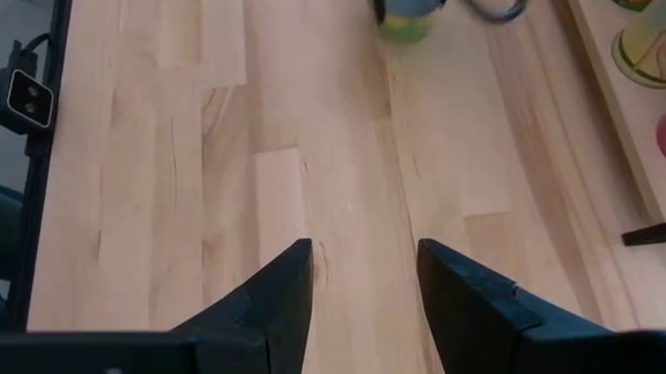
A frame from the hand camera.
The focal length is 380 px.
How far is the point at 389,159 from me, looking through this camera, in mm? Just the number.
356

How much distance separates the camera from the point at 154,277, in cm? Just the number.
33.1

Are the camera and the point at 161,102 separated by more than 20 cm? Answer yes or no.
Yes

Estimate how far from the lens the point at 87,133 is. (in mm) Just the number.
378

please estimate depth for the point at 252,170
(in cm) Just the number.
35.8

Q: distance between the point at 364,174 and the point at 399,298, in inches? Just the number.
4.5

